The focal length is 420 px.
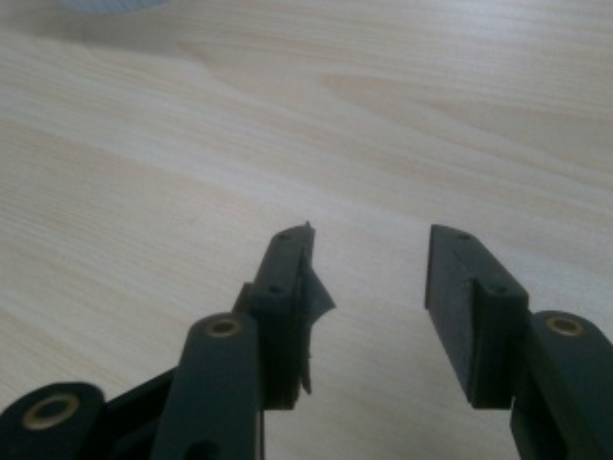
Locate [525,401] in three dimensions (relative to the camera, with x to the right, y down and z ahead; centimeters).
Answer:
(3.8, 3.0, 7.0)

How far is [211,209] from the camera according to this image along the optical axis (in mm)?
179

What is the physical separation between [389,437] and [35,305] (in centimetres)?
15.5

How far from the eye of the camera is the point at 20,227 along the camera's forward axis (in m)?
0.202

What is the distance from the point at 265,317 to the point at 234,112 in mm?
143

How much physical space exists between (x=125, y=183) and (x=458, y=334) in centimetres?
16.6

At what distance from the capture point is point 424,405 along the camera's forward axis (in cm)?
13.2

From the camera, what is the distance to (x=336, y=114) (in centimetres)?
18.2

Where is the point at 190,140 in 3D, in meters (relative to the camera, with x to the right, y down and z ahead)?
(-0.053, -0.041, 0.197)

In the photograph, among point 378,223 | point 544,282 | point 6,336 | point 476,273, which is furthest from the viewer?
point 6,336

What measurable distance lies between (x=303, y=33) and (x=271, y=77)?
0.029 metres

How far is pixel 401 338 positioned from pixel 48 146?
0.646 feet

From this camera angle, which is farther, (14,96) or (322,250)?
(14,96)

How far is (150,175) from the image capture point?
195 mm

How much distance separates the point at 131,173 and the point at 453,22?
0.163m

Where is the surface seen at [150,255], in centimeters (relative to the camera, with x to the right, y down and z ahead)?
(-6.5, 1.1, 17.9)

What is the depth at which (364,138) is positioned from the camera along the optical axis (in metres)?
0.174

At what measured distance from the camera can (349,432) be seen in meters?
0.135

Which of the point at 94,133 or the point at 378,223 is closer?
the point at 378,223

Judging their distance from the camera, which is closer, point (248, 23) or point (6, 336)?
point (6, 336)

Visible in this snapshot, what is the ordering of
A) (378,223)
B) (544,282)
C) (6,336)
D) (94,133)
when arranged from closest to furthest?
(544,282)
(378,223)
(6,336)
(94,133)

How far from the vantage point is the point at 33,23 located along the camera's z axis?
0.264 m

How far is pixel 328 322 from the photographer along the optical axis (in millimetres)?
149
